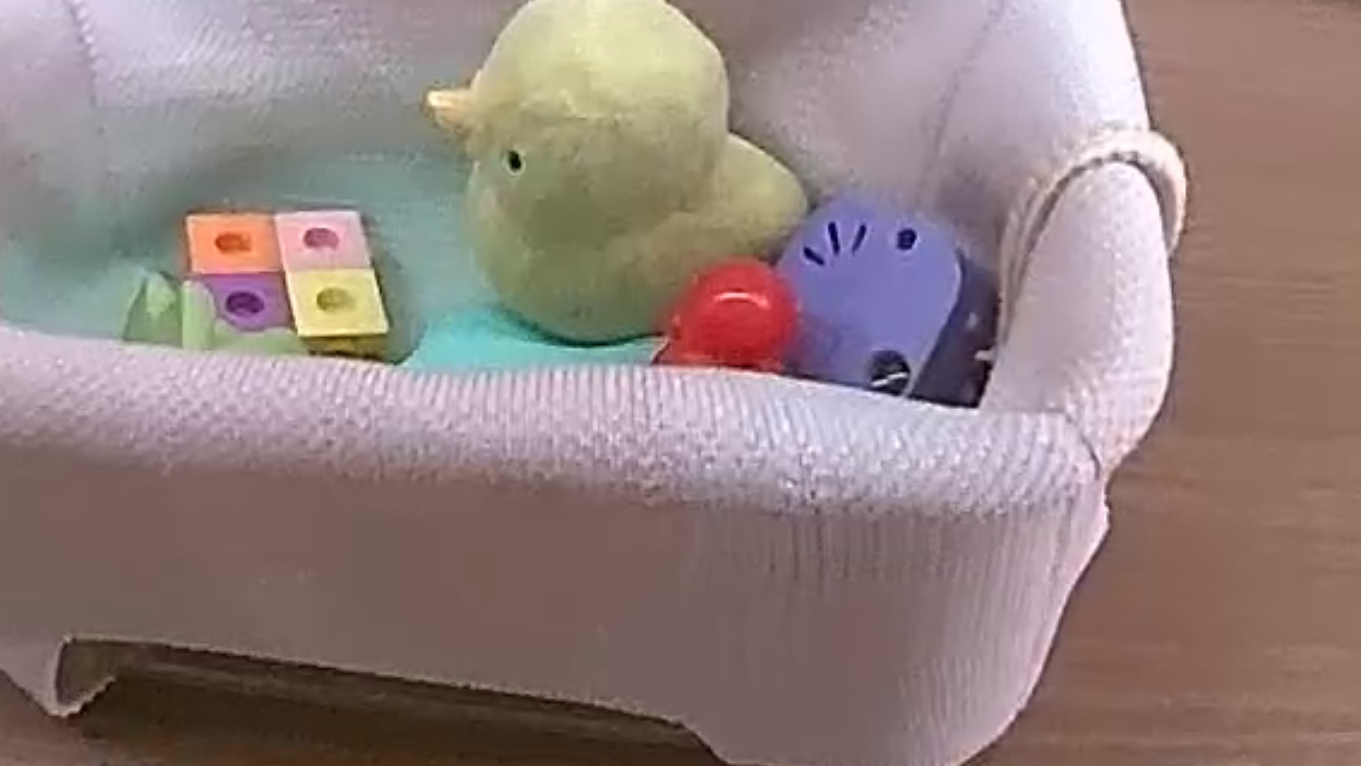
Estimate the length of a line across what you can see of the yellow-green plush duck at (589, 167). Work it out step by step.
Actual size ~ 5.8 cm
Opposite edges: (469, 241), (731, 81)
Size in pixels = sqrt((731 - 469)**2 + (241 - 81)**2) = 307 px
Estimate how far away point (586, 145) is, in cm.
24.7
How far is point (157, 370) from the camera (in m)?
0.194
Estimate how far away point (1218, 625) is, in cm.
28.9
